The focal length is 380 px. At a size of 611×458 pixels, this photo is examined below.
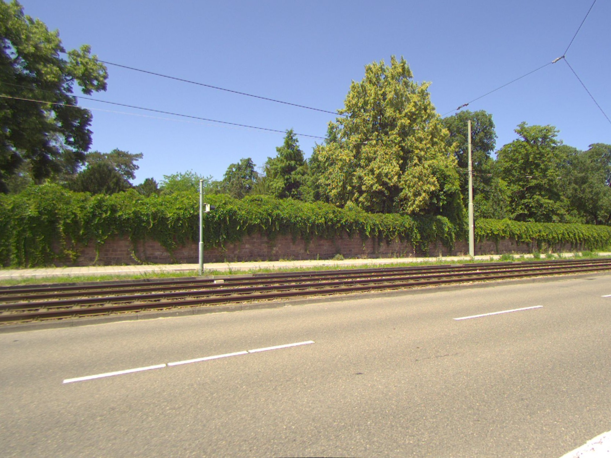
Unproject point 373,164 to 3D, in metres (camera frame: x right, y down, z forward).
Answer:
(4.95, -4.47, 26.99)

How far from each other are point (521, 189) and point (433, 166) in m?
20.1

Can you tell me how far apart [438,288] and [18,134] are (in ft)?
64.6

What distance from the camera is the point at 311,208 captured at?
22.7 metres

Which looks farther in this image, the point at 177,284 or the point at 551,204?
the point at 551,204

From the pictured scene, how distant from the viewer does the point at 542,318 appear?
21.8 feet

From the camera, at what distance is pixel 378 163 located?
26776 millimetres

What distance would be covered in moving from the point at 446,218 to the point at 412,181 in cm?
461

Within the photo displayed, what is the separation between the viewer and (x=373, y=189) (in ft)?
93.1

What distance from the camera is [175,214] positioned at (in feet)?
60.9

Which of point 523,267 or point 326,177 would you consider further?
point 326,177

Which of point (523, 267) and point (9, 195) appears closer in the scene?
point (9, 195)

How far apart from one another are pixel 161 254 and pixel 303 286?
10.0 m

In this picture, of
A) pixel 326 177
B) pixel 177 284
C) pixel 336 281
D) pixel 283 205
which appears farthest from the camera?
pixel 326 177

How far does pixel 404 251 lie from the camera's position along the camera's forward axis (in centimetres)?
2697

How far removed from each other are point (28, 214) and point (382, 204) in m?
21.9

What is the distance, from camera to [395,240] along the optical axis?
2659 cm

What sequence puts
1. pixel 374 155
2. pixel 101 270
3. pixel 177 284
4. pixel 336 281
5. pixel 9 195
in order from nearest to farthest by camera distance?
pixel 177 284 → pixel 336 281 → pixel 101 270 → pixel 9 195 → pixel 374 155

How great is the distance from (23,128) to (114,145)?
53184 millimetres

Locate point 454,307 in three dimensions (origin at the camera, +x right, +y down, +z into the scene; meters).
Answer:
(3.12, 1.58, 7.72)

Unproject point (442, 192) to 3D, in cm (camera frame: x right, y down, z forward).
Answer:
(1072, -272, 2895)

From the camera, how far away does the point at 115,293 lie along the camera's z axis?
31.3 ft

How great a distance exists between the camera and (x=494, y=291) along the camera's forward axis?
10249mm
